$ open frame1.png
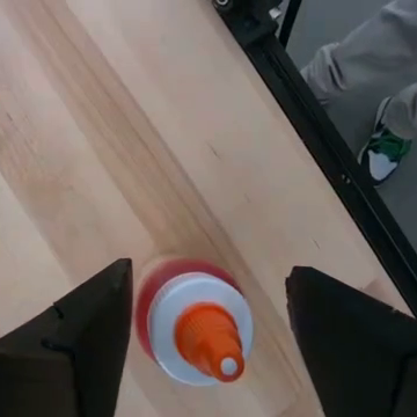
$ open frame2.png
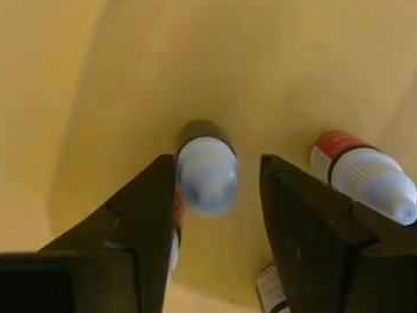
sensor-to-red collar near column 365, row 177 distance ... 0.094 m
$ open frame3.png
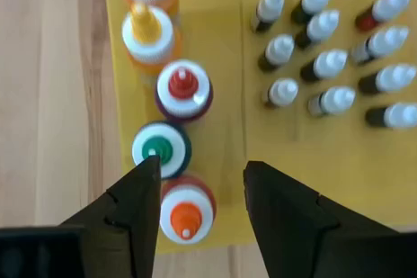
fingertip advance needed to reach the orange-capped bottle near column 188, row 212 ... 0.018 m
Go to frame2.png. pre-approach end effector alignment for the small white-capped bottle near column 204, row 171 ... left: 0.007 m; up: 0.007 m
